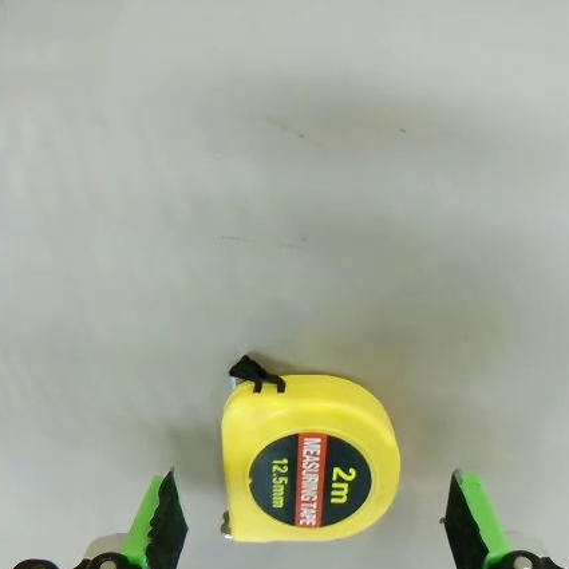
**How wide does the hand have to open to take the small yellow-and-black tape measure at pixel (309, 474), in centimeters?**
5.4 cm

**How far is the small yellow-and-black tape measure at pixel (309, 474) from me, looking through this camera, in centimeters?**
14.8 cm

